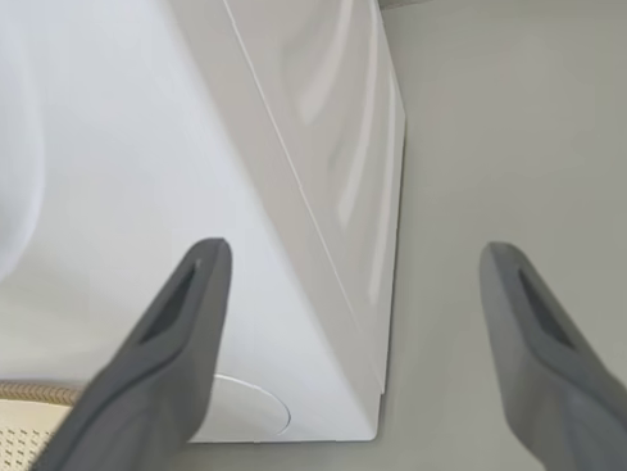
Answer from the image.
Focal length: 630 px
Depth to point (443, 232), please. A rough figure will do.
Looks like 58 cm.
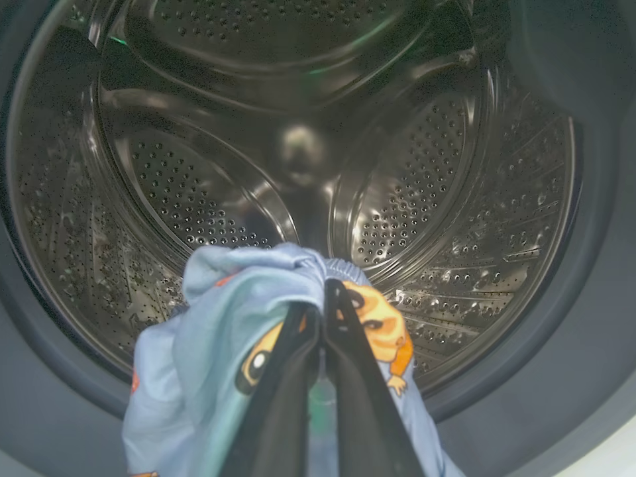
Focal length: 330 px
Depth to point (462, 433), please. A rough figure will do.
Looks like 19 cm.
